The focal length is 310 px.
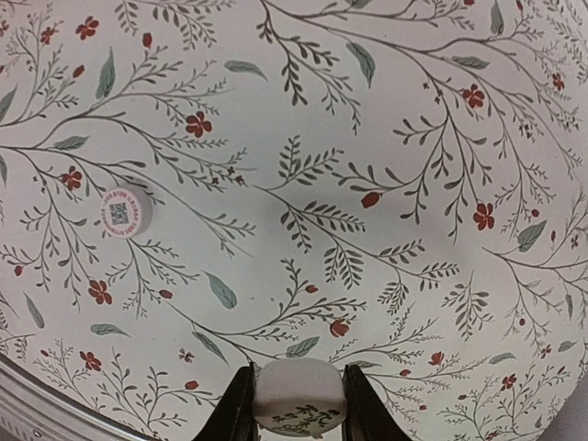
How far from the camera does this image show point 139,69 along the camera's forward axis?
0.487 feet

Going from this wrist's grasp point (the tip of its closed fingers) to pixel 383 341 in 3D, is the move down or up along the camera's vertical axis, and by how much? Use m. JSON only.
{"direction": "down", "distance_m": 0.027}

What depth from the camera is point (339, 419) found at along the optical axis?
0.252ft

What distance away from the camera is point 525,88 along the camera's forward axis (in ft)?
0.528

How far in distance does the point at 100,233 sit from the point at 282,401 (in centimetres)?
15.2

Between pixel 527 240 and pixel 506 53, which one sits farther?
pixel 527 240

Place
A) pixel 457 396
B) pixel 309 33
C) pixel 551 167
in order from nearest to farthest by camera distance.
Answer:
pixel 309 33
pixel 551 167
pixel 457 396

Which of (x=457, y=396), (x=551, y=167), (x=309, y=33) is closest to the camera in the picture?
(x=309, y=33)

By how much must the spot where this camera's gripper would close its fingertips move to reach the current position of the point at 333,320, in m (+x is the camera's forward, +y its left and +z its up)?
(0.088, -0.022, -0.009)

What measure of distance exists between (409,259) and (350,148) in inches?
2.91

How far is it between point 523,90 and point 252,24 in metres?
0.180

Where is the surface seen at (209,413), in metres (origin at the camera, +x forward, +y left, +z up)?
(0.191, 0.062, -0.141)

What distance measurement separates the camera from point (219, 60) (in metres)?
0.151

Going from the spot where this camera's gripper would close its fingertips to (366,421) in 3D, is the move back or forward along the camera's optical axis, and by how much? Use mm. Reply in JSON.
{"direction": "back", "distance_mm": 30}

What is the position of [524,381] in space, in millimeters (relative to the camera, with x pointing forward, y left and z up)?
(208, -211, -150)

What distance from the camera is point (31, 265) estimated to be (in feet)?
0.540

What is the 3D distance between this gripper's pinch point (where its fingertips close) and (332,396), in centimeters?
2.3

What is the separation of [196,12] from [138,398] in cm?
26.1

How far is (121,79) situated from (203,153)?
0.069 m

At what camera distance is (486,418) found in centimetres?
21.2

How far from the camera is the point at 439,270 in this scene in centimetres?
17.9

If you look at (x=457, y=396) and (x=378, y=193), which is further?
(x=457, y=396)

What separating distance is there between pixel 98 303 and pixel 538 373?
0.371m

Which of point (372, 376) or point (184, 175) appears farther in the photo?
point (372, 376)

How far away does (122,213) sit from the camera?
151mm

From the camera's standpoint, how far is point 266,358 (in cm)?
18.4

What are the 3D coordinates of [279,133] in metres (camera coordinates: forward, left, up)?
(0.160, 0.008, 0.045)
